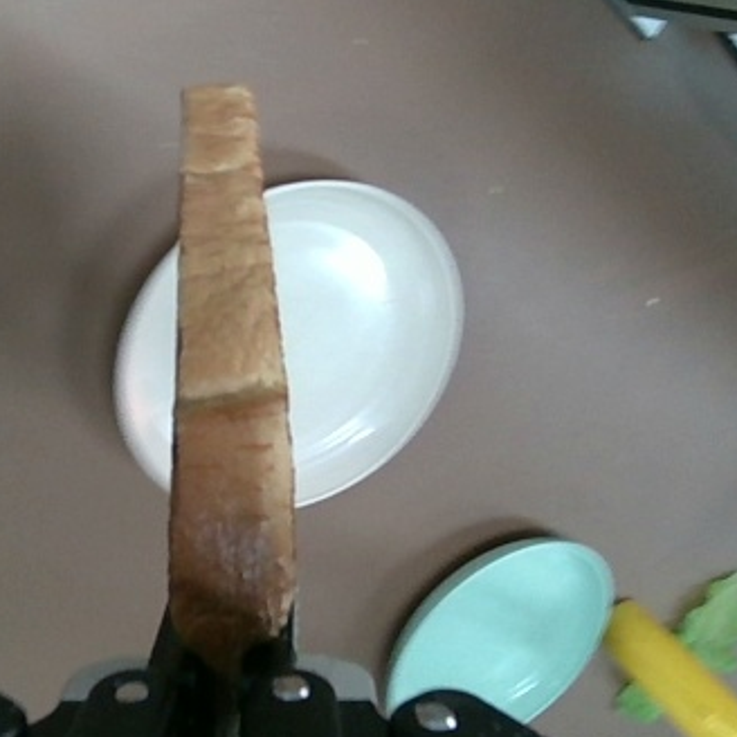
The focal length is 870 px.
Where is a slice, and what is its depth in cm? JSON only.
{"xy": [230, 502], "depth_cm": 13.0}
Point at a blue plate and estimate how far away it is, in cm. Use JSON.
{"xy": [506, 632], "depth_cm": 69.2}
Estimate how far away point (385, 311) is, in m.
0.512
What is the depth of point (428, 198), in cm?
50.5
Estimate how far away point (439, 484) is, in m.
0.605
